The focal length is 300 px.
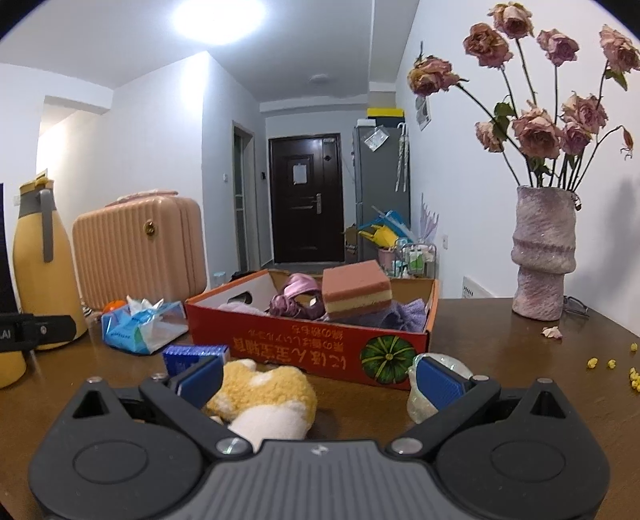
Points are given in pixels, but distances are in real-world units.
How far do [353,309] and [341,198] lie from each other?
179.40 inches

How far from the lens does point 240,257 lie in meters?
3.717

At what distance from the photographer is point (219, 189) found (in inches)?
115.41

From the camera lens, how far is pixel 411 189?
108.24 inches

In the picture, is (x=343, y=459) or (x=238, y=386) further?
(x=238, y=386)

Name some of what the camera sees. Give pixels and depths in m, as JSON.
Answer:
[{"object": "red box", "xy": [312, 348], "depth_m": 0.324}, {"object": "fallen petal", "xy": [552, 332], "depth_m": 0.366}, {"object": "fluffy yellow-and-white plush", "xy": [266, 400], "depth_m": 0.213}, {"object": "pinkish vase", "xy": [544, 256], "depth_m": 0.399}, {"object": "lilac towel", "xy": [404, 316], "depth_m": 0.343}, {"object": "pink-and-cream sponge", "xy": [356, 294], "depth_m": 0.297}]

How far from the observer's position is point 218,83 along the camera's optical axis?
257.9cm

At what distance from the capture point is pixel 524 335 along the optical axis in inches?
15.46

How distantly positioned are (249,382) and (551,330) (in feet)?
1.473

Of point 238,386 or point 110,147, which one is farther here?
point 110,147

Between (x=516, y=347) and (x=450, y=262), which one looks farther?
(x=450, y=262)

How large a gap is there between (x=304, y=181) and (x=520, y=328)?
459.1 cm

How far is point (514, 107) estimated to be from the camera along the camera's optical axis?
1.086ft

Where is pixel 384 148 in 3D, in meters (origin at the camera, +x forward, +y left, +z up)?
(2.725, -0.642, 1.417)

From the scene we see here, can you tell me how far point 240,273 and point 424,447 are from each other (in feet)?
12.373

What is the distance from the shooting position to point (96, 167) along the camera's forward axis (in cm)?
255.5

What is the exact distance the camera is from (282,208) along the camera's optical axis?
475.5 cm

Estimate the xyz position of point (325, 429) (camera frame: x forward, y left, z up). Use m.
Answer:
(0.247, -0.004, -0.126)
